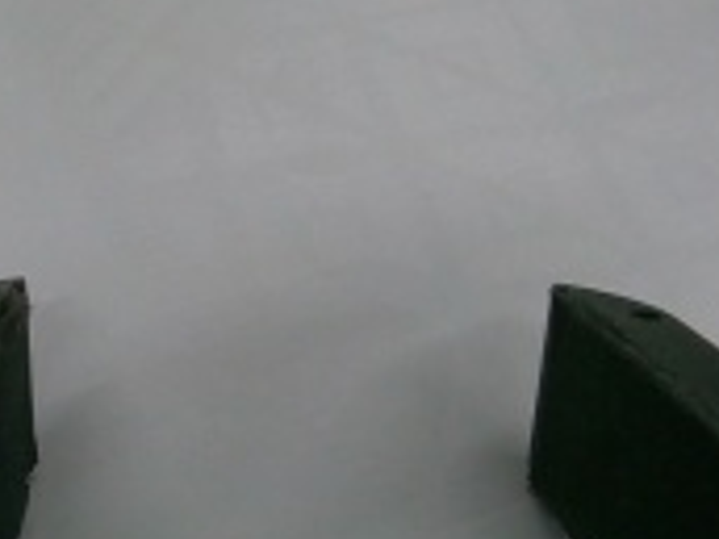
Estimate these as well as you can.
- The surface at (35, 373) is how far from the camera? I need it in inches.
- 5.4 inches
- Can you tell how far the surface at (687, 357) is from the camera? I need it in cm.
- 10.0 centimetres
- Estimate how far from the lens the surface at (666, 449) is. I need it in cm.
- 9.3 centimetres
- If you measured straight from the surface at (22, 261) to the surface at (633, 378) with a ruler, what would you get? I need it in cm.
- 9.8 centimetres
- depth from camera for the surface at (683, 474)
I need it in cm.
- 9.0 centimetres
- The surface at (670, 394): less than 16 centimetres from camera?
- Yes
